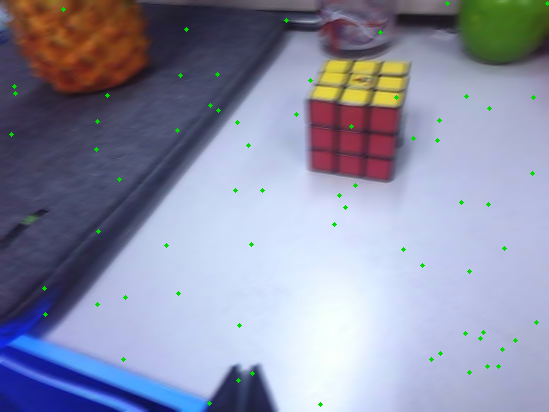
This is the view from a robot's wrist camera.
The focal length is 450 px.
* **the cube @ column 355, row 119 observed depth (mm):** 278
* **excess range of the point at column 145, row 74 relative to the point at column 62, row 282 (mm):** 155
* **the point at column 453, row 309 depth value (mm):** 228
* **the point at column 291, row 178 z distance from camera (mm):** 316
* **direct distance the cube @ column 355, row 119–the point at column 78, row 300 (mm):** 192
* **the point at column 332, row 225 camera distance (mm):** 279
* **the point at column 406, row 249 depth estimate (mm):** 260
